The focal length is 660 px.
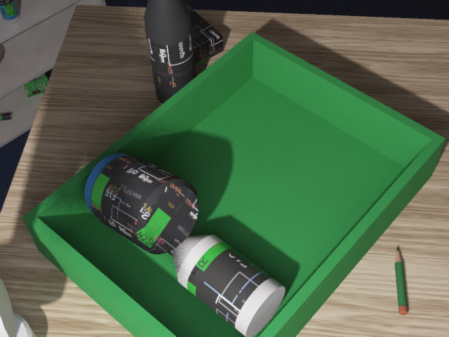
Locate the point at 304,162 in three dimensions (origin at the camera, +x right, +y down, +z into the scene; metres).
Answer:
(0.105, -0.008, 0.857)

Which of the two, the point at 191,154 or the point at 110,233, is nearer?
the point at 110,233

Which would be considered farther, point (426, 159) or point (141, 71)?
point (141, 71)

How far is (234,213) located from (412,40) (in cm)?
41.4

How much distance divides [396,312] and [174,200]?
278 millimetres

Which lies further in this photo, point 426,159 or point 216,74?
point 216,74

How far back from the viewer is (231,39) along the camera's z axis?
1.01 m

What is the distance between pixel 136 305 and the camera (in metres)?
0.66

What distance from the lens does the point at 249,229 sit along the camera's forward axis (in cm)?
79.7

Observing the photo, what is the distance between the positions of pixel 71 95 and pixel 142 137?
0.629ft

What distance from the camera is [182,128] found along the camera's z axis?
0.88m

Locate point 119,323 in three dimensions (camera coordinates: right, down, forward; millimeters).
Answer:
(-117, 172, 731)

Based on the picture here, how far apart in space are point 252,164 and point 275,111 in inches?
3.86

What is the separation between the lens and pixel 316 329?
72.0 cm

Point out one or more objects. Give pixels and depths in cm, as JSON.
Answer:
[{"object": "jar", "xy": [142, 202], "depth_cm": 66.6}]

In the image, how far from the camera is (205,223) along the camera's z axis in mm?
804

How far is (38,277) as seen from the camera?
0.77 meters

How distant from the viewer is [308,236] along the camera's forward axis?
2.589 ft
